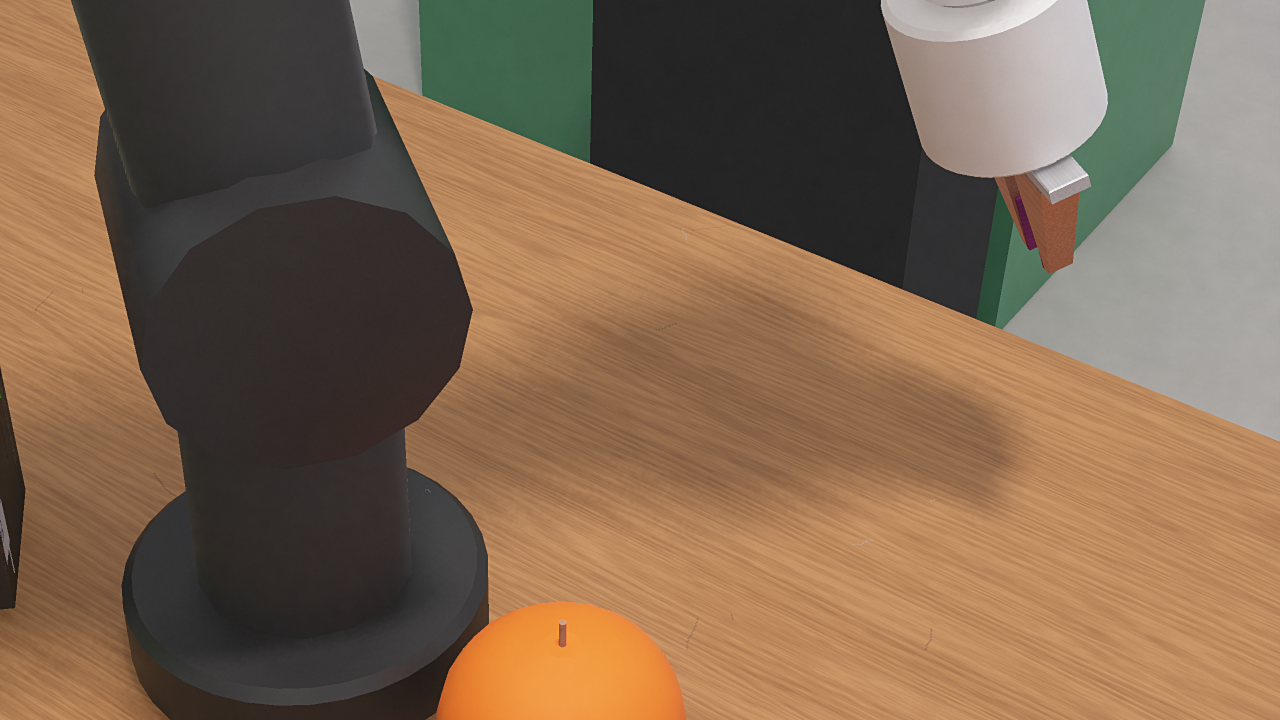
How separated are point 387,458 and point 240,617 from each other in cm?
8.3

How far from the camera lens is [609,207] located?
0.99 metres

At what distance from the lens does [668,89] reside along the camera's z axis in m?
2.22

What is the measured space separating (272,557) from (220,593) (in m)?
0.04

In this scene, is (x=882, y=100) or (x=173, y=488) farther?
(x=882, y=100)

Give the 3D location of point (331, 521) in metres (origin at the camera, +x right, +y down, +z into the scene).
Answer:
(-0.104, 0.054, 0.683)

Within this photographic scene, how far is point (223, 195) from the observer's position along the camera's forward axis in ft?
1.94

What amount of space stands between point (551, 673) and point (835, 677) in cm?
14.7

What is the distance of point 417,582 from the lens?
0.73 meters

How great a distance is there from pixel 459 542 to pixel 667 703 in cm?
12.7

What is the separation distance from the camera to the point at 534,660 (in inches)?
25.64

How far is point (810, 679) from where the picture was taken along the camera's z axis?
2.465 ft

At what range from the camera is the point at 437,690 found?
2.367ft

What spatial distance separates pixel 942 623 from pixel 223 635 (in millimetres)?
270

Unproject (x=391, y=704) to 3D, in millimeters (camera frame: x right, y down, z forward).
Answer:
(-87, 120, 707)

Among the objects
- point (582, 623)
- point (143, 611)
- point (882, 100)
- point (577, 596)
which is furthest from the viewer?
point (882, 100)

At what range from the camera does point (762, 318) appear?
92.6 cm

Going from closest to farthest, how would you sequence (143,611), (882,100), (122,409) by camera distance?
1. (143,611)
2. (122,409)
3. (882,100)

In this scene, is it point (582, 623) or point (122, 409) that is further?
point (122, 409)

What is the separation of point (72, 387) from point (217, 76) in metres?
0.34

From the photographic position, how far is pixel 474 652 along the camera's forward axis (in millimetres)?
665

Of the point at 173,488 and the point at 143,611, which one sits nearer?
the point at 143,611

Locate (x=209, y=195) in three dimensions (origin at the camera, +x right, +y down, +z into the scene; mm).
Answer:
(-126, -48, 594)
